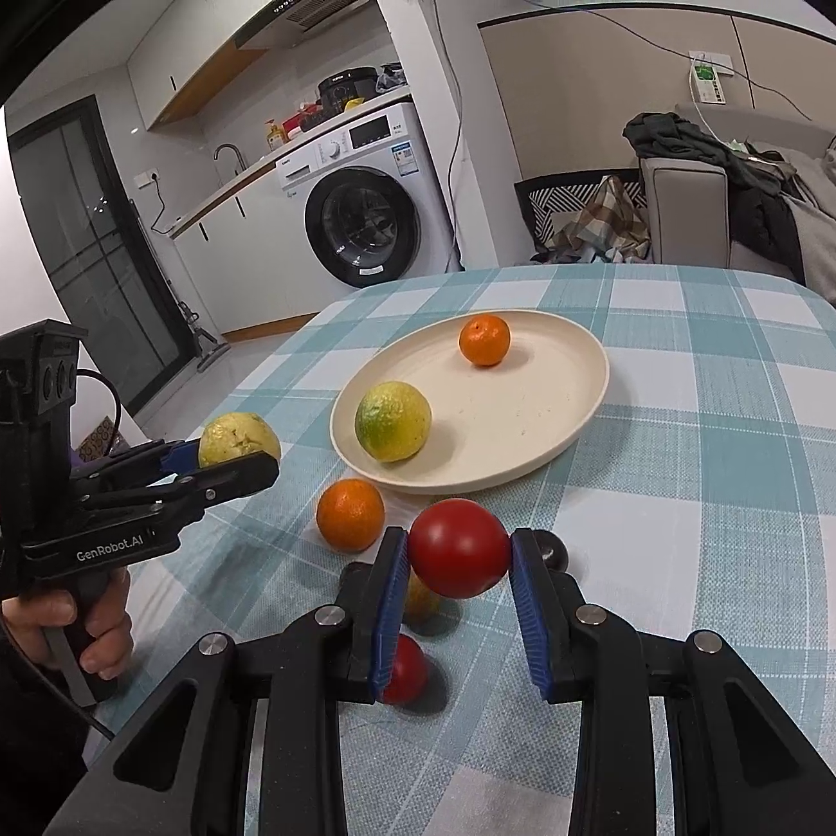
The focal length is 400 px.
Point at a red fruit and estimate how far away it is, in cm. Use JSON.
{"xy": [458, 546], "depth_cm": 10.8}
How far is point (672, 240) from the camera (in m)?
0.742
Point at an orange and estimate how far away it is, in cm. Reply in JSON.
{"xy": [351, 512], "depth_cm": 19.6}
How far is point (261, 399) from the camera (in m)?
0.400
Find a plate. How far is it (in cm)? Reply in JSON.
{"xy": [505, 419], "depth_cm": 26.0}
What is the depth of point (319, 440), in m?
0.309
